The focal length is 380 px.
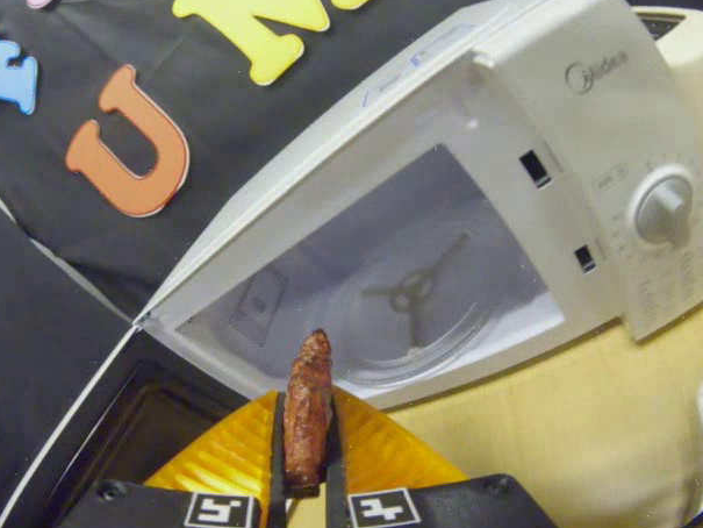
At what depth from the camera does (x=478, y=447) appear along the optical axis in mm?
247

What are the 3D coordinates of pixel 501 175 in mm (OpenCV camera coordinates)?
(77, -49, 171)

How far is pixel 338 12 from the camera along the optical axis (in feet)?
1.596

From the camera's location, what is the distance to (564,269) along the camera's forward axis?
20.9 cm

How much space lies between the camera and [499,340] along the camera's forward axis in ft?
0.927

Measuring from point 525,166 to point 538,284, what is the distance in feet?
0.537

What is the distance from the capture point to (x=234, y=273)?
0.754 feet

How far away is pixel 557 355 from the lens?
0.863ft

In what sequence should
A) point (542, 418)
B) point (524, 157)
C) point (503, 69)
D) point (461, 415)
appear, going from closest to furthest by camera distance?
point (503, 69) < point (524, 157) < point (542, 418) < point (461, 415)

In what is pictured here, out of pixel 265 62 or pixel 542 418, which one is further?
pixel 265 62

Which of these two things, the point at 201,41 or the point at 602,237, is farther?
the point at 201,41

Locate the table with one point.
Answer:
[587, 435]

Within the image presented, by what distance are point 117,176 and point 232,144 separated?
0.977 feet

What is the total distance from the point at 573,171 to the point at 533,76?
0.192 ft

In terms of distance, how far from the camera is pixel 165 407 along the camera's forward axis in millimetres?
241

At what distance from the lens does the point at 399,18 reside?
47.8 centimetres

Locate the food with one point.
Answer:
(308, 406)

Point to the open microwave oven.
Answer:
(459, 214)

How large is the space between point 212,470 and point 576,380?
10.35 inches

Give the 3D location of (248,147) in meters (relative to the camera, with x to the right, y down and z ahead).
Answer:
(-0.182, -0.240, 0.622)
